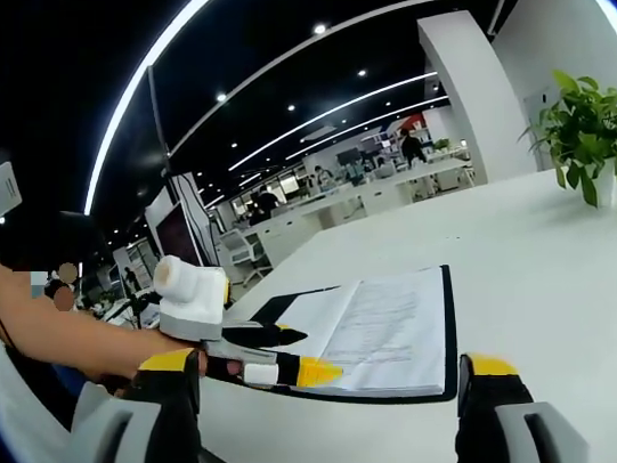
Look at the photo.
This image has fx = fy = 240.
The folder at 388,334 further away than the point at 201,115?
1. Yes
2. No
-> 2
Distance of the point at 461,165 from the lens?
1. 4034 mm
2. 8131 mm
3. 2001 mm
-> 3
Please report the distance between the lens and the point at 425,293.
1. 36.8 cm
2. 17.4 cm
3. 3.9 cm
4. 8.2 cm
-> 1
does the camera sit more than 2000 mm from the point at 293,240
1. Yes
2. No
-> 1
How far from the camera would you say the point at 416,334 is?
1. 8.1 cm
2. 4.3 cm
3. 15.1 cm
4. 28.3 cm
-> 4
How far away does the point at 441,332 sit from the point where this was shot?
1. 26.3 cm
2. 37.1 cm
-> 1
